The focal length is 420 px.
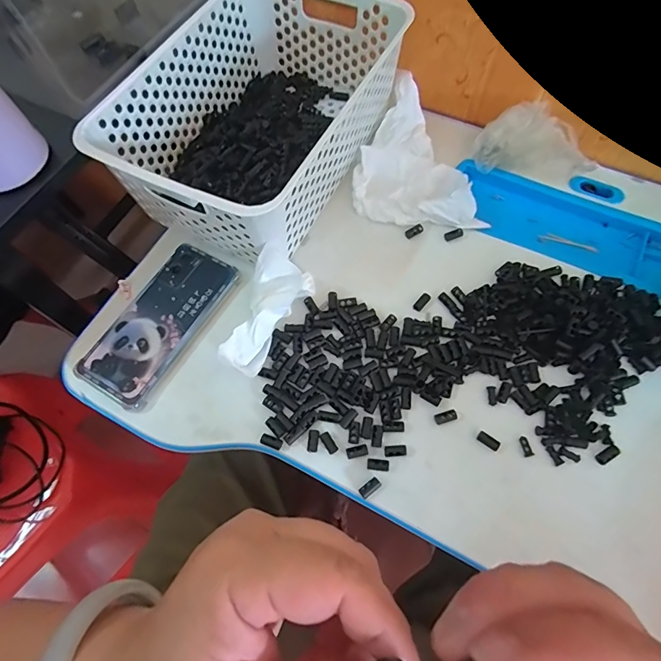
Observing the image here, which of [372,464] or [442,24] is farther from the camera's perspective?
[442,24]

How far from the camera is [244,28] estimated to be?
1.674ft

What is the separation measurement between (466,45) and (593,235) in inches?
9.94

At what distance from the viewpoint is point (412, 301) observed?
0.415 meters

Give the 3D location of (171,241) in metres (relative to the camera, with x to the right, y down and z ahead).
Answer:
(-0.171, -0.095, 0.449)

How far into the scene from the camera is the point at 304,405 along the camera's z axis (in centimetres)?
36.9

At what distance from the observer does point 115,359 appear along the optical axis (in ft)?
1.279

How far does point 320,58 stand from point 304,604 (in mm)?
593

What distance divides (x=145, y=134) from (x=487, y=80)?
0.383 meters

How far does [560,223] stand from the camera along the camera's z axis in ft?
1.578

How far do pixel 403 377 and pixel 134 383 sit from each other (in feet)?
0.793

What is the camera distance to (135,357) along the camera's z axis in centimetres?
38.8

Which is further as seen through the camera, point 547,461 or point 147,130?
point 147,130

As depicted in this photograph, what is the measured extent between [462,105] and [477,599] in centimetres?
54.3

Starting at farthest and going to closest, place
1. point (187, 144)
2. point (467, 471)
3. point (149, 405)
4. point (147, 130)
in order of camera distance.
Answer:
1. point (187, 144)
2. point (147, 130)
3. point (149, 405)
4. point (467, 471)

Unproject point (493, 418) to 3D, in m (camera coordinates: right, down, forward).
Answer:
(0.141, 0.076, 0.362)

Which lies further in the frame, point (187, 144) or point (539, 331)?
point (187, 144)

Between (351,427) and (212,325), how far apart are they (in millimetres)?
169

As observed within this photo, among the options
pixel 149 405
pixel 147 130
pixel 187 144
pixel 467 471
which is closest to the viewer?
pixel 467 471

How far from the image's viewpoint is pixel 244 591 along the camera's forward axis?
13.2 cm

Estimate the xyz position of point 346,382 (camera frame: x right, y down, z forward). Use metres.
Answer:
(0.015, 0.046, 0.376)

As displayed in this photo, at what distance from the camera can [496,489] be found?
340mm

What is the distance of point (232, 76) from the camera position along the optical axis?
51.9 centimetres
